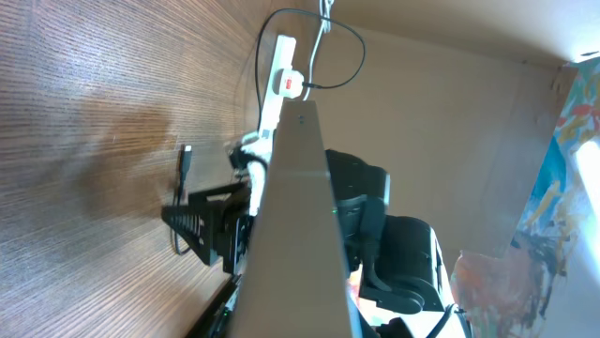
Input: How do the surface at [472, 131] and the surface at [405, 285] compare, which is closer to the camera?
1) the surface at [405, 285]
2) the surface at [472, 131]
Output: 1)
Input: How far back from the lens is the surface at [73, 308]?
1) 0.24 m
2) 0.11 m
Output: 1)
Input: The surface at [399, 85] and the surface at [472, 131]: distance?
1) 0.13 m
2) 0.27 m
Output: 2)
